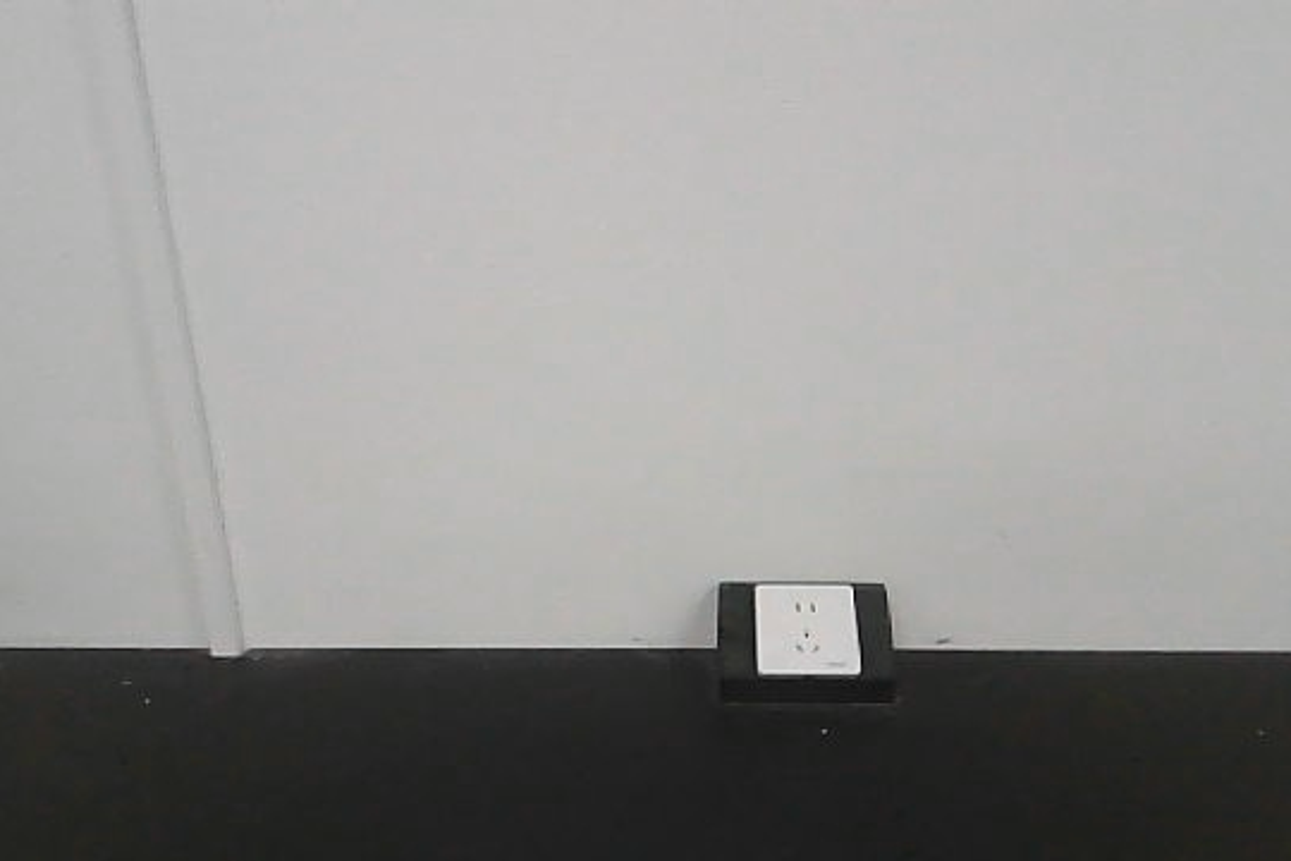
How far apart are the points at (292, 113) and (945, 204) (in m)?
0.495
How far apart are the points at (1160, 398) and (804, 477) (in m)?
0.298
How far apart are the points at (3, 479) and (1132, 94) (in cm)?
95.4
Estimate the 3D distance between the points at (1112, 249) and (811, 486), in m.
0.300
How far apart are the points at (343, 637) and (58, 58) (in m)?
0.498
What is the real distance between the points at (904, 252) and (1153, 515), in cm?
32.2
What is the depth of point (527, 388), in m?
0.959
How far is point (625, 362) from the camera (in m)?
0.949
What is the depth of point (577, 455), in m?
0.986
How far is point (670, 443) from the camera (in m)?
0.983
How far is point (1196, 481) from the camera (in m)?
1.003
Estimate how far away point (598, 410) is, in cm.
96.8
